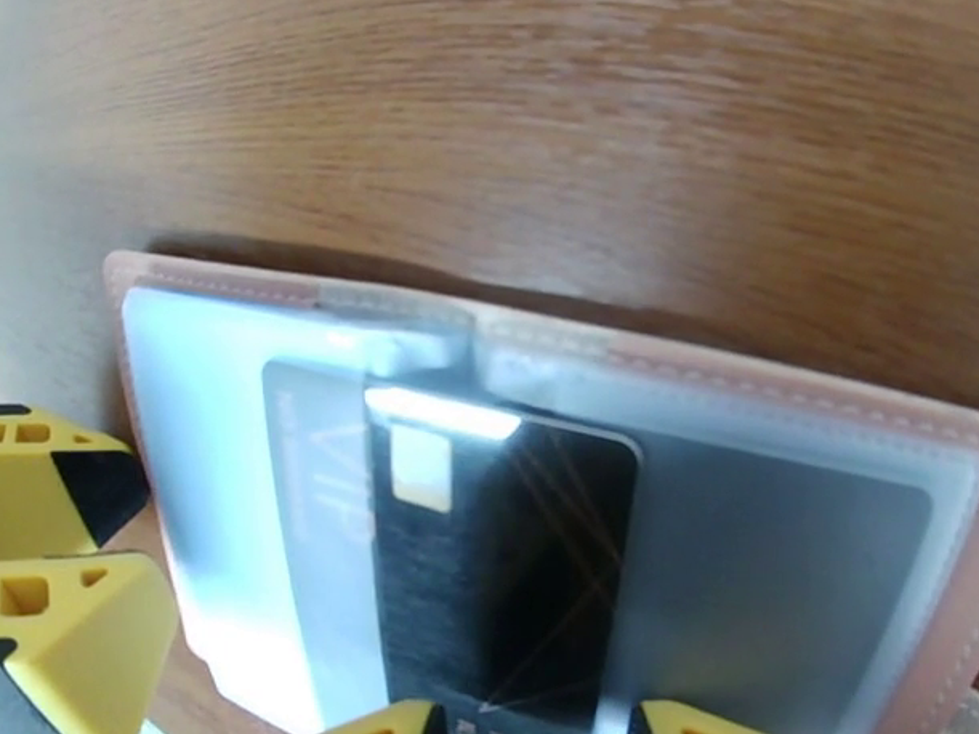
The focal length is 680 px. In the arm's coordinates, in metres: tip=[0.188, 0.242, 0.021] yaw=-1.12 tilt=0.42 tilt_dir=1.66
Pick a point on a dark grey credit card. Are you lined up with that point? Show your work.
Dark grey credit card: pixel (499, 563)
Spot straight below the gripper: (580, 697)
Error right in the picture ~ -0.011 m
Error up in the picture ~ 0.023 m
Picture right, in the arm's axes = (cos(yaw), sin(yaw)) = (cos(-1.12), sin(-1.12)) = (0.436, -0.900)
Picture up, in the arm's axes = (-sin(yaw), cos(yaw)) = (0.900, 0.436)
Move = error right * picture right + error up * picture up = -0.011 * (0.436, -0.900) + 0.023 * (0.900, 0.436) = (0.016, 0.020) m
New position = tip + move = (0.188, 0.242) + (0.016, 0.020) = (0.204, 0.262) m
Length of the move = sqrt(0.016**2 + 0.020**2) = 0.026 m
Lined up (within 0.02 m)? 0.026 >= 0.02, so no
